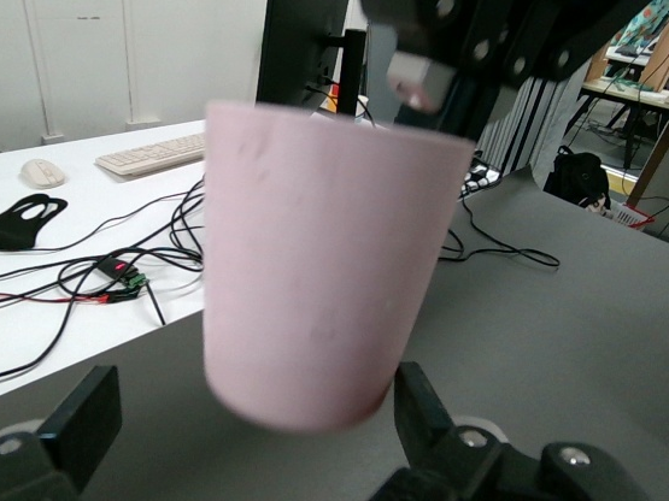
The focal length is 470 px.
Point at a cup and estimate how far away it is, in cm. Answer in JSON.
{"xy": [324, 272], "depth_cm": 10.5}
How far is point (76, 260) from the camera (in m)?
0.73
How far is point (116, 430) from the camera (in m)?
0.15
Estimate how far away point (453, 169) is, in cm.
10.4
